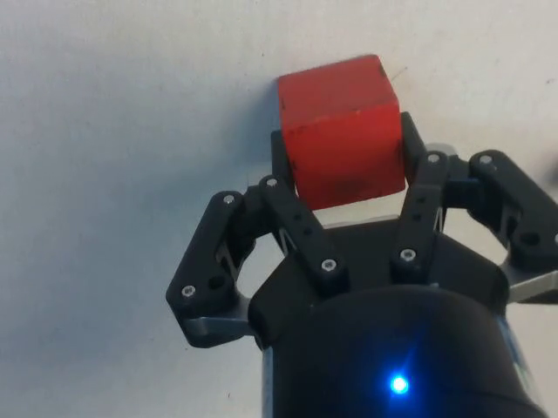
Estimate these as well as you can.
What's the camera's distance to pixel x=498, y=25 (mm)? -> 257 mm.
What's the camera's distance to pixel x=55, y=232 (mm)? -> 314 mm.
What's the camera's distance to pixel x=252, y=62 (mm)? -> 258 mm.
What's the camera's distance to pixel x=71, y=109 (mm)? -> 266 mm.
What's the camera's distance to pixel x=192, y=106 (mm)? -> 270 mm.
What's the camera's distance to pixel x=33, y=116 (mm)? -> 266 mm.
